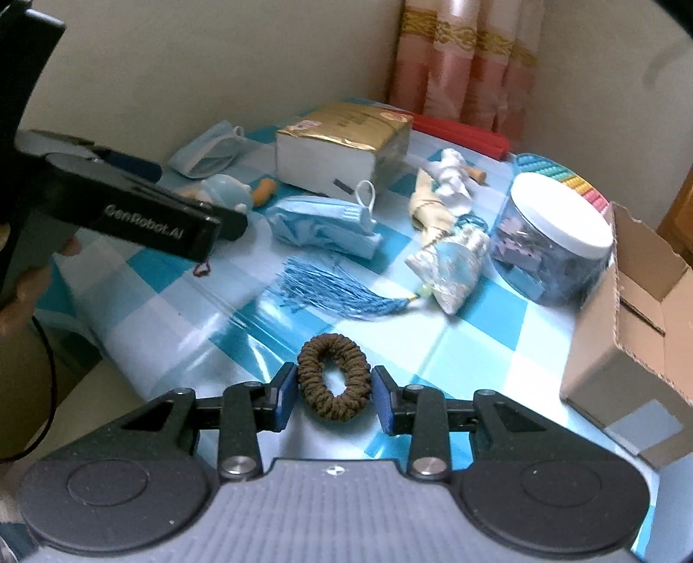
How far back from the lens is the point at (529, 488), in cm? 4.7 cm
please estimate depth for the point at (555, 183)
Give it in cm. 22.4 cm
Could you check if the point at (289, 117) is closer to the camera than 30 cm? no
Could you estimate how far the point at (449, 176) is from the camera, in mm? 288 mm
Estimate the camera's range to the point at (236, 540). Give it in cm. 3.9 cm
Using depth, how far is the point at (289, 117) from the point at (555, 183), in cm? 37.8 cm
